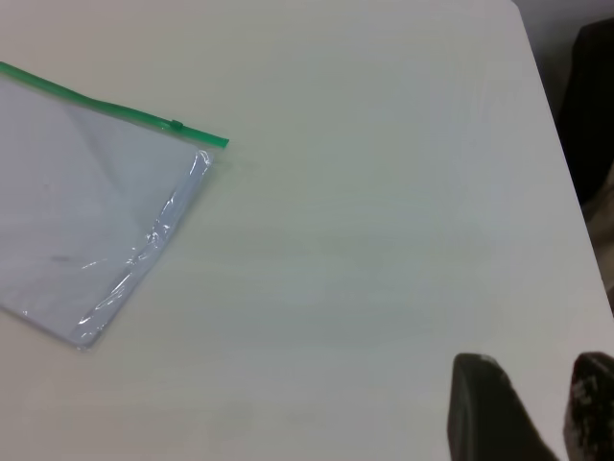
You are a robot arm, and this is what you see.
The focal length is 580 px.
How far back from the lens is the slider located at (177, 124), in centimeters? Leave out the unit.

61.8

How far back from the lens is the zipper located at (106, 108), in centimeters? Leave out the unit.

63.0

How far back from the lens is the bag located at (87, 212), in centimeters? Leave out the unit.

56.3

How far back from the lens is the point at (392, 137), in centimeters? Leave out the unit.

61.5

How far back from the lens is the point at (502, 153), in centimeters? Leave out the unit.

60.6

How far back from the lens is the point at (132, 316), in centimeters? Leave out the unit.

50.6

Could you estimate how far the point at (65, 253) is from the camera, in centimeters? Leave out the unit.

54.0

